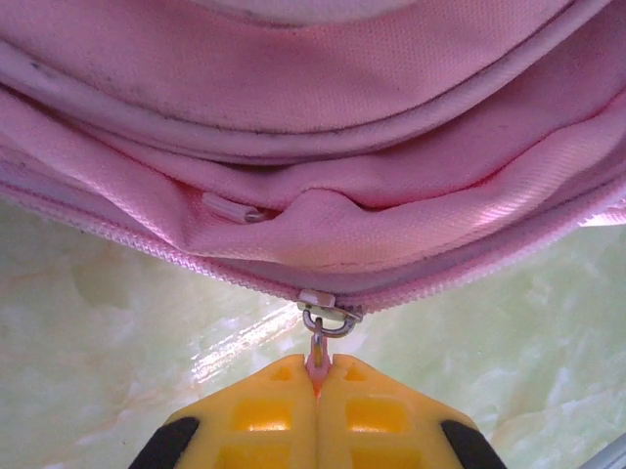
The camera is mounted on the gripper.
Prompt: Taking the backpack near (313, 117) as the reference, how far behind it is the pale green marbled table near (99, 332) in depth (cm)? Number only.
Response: 3.9

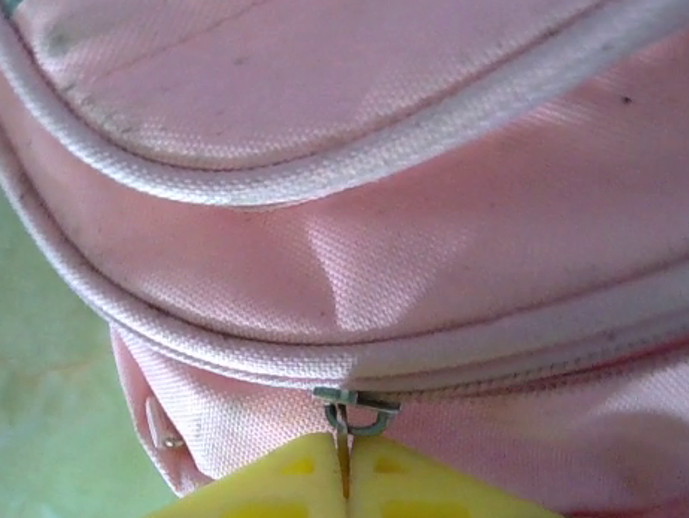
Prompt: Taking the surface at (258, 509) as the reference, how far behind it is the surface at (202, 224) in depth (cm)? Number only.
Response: 3.1

